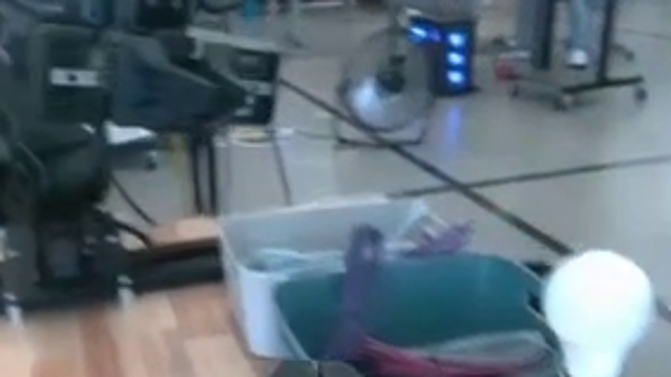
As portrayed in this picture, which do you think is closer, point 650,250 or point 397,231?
point 397,231

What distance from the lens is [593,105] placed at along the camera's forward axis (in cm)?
496.8

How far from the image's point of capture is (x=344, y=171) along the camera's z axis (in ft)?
12.293

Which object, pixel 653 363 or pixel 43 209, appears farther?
pixel 653 363

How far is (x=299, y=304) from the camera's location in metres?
0.598

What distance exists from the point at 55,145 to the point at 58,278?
131mm

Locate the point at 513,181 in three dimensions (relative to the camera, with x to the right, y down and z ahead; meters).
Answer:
(0.803, -0.023, 3.691)

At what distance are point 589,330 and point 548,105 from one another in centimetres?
468.4

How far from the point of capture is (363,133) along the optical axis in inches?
161.84

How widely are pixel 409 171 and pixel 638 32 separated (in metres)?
3.460

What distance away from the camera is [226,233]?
70.7 cm

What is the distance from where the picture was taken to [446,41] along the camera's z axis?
4.466m

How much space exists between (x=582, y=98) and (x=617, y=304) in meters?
4.861

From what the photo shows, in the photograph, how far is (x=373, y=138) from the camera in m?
4.104

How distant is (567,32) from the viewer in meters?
4.954

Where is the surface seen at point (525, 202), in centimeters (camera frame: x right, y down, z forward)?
(79.7, 6.9, 342.5)

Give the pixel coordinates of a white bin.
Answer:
(299, 254)

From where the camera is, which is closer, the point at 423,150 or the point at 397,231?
the point at 397,231
